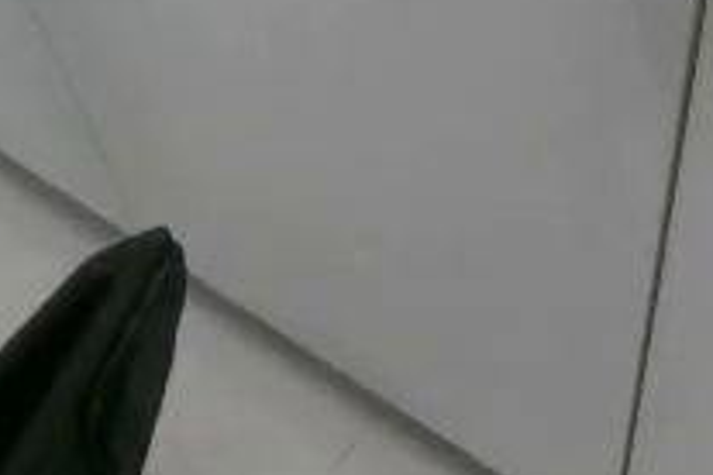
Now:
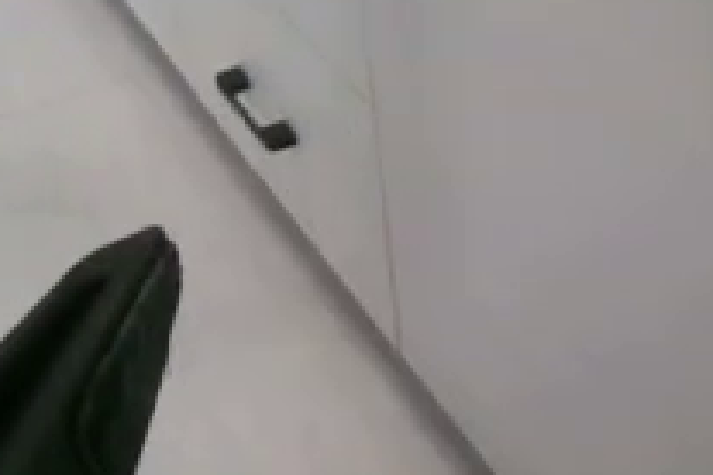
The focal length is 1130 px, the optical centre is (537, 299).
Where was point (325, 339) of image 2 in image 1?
[65, 251]
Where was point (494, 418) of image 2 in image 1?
[260, 281]
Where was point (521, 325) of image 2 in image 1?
[258, 191]
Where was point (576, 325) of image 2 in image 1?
[310, 178]
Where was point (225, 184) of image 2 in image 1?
out of view
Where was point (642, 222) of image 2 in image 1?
[339, 71]
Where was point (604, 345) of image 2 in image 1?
[341, 191]
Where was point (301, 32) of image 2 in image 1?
out of view
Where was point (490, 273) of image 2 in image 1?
[211, 150]
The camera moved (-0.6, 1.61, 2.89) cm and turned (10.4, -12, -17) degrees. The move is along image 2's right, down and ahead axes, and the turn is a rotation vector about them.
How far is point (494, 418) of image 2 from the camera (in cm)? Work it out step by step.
In image 1: (260, 281)
Lens distortion: small
Corrected for the turn = (260, 281) rotated by (-10.4, 12, 17) degrees = (485, 439)
Shift in y = 439 - 418 = 21 px
Pixels from centre = 439 - 299 = 140 px
Depth = (focal length × move down - pixels from centre × move ahead) / shift = (1130 × 1.61 - 140 × 2.89) / 21 = (1819.3 - 404.6) / 21 = 1414.7 / 21 = 67.4 cm
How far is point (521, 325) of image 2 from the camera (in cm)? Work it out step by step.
In image 1: (258, 191)
Lens distortion: small
Corrected for the turn = (258, 191) rotated by (-10.4, 12, 17) degrees = (510, 354)
Shift in y = 354 - 325 = 29 px
Pixels from centre = 354 - 299 = 55 px
Depth = (focal length × move down - pixels from centre × move ahead) / shift = (1130 × 1.61 - 55 × 2.89) / 29 = (1819.3 - 158.95) / 29 = 1660.35 / 29 = 57.3 cm
